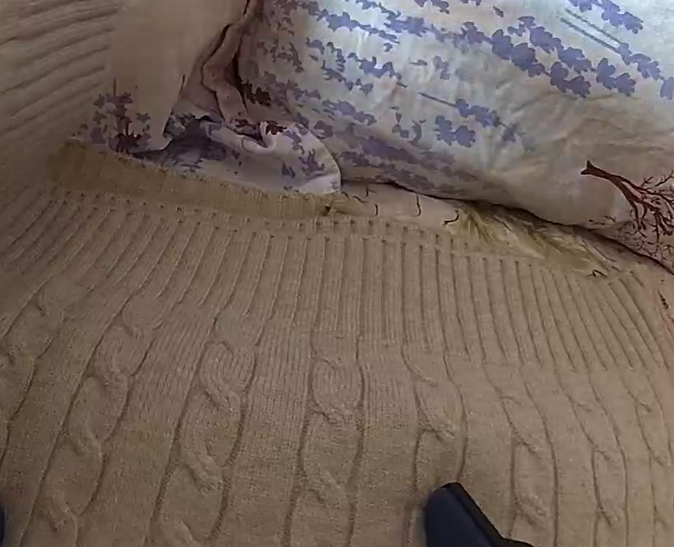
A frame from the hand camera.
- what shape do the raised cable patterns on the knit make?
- They look like twisted ropes running in long columns.
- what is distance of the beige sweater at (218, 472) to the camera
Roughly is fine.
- Roughly 4 in.
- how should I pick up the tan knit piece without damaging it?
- Pinch a thick fold of it gently and lift slowly so the stitches don't snag or stretch.
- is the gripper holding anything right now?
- No, it isn't holding anything.
